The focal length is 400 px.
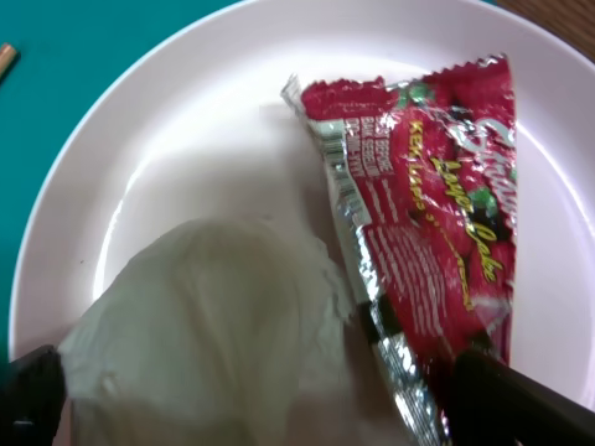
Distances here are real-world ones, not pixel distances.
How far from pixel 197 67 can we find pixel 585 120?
0.355 ft

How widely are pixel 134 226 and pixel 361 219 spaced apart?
0.211 ft

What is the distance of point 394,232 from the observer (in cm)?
9.7

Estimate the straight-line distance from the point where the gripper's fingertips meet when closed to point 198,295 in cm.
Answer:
2.3

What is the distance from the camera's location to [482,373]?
3.37 inches

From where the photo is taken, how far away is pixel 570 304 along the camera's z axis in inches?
4.91

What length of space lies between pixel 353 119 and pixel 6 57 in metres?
0.11

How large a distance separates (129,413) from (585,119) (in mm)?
141

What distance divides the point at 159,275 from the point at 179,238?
1.2 cm

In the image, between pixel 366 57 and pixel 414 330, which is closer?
pixel 414 330

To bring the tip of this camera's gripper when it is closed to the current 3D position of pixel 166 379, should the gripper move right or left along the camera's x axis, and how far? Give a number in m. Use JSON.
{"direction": "left", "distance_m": 0.021}

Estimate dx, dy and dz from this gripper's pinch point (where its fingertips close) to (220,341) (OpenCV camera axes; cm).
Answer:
(-0.9, -0.6, 0.2)

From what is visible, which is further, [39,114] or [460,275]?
[39,114]

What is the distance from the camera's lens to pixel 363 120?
0.11 metres

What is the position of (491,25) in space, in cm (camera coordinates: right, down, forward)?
(5.3, -5.4, 11.5)

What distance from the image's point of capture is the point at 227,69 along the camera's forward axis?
11.4 centimetres

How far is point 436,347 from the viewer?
3.63 inches

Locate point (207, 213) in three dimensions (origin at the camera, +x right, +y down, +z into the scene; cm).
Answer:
(-2.7, -0.3, 11.8)

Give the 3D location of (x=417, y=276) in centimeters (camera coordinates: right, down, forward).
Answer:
(2.7, 1.2, 9.5)

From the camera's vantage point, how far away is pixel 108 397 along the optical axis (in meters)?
0.09

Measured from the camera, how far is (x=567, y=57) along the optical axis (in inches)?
4.53

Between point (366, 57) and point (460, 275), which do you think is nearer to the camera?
point (460, 275)

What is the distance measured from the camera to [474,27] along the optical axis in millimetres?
116
